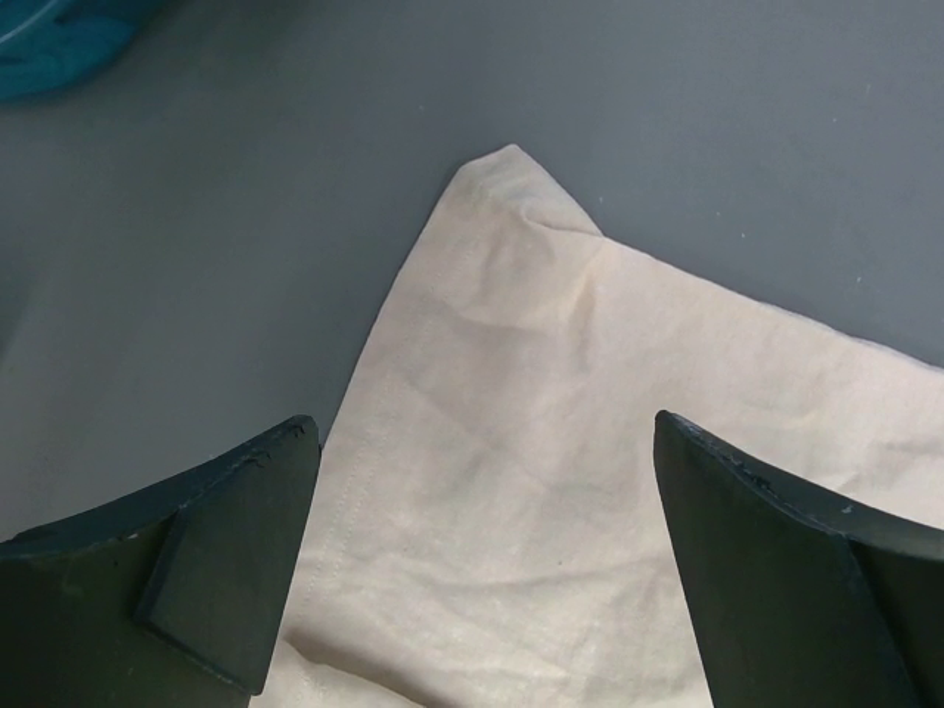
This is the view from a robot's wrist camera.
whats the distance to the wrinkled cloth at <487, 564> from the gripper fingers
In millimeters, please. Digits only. 97
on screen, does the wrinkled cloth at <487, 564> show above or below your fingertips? below
